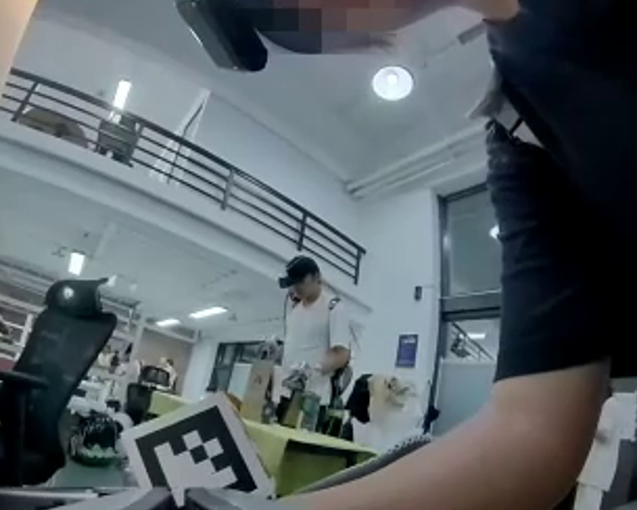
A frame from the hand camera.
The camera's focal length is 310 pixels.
closer to viewer the spot at pixel <268, 239> vs the spot at pixel <266, 322>: the spot at pixel <268, 239>
the spot at pixel <15, 393> depth: 49 centimetres
which nearer the spot at pixel <86, 157> or the spot at pixel <124, 82>: the spot at pixel <86, 157>
the spot at pixel <387, 220> depth: 576 centimetres
distance from the spot at pixel <86, 157> to the spot at pixel <268, 239>: 224 centimetres
Euclidean distance the spot at pixel <15, 393> to the spot at pixel <420, 105>: 596 centimetres
the spot at pixel <420, 105> distance to camera: 526 centimetres
